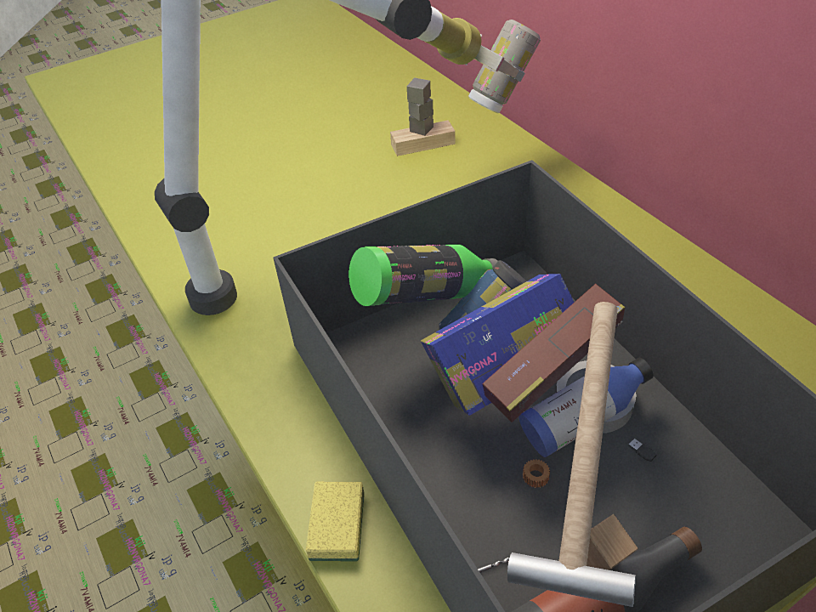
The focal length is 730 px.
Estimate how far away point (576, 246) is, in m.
1.031
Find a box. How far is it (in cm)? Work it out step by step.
Location: (546, 356)
Endpoints: (539, 334), (570, 368)
Size in pixels = sqrt((570 - 539)**2 + (368 - 334)**2) = 46 px
Actual size ~ 5.0 cm
Depth = focal length * actual size / size in pixels = 730 * 5.0 / 46 = 79.3 cm
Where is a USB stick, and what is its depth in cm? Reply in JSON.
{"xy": [643, 450], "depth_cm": 89.5}
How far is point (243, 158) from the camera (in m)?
1.402
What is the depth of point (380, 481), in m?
0.858
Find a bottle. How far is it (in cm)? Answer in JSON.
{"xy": [564, 406], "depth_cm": 86.0}
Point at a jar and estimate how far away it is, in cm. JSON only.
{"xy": [514, 52], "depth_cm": 113.2}
